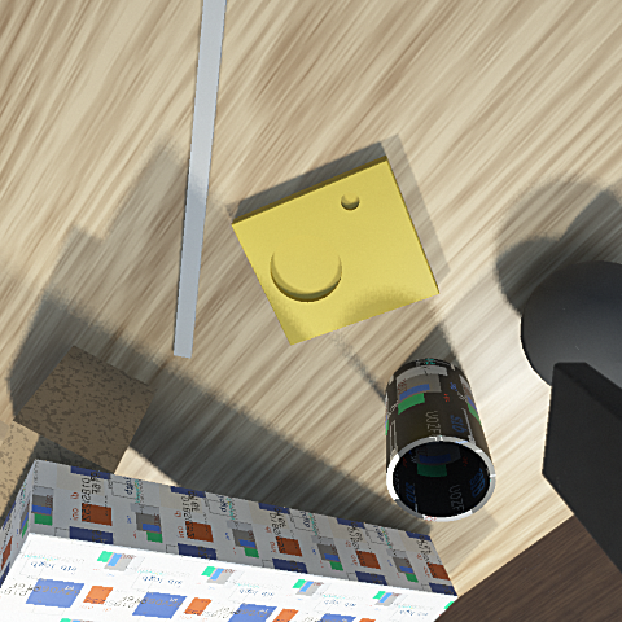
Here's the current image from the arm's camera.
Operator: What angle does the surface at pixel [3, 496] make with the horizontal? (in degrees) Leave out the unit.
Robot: 0
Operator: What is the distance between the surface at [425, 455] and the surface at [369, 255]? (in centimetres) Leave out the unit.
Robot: 12
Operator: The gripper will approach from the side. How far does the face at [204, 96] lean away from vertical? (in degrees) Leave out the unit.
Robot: 90
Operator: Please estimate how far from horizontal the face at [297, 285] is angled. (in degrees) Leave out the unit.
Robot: 0
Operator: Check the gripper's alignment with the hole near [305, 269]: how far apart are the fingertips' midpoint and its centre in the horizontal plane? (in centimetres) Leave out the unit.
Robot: 7
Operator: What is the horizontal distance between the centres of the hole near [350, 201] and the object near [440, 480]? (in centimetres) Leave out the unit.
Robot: 13
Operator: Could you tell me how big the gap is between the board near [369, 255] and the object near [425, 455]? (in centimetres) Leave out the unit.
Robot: 4
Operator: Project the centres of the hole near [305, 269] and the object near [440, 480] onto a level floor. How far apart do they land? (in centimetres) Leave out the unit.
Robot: 11
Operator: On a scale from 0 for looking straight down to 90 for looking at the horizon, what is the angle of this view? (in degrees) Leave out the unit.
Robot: 26
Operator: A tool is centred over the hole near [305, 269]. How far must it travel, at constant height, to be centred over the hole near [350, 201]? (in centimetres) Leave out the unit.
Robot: 4
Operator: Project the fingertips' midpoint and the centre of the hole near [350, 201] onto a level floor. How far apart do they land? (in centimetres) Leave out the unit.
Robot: 3
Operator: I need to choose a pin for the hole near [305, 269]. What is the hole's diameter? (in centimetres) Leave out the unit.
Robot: 4
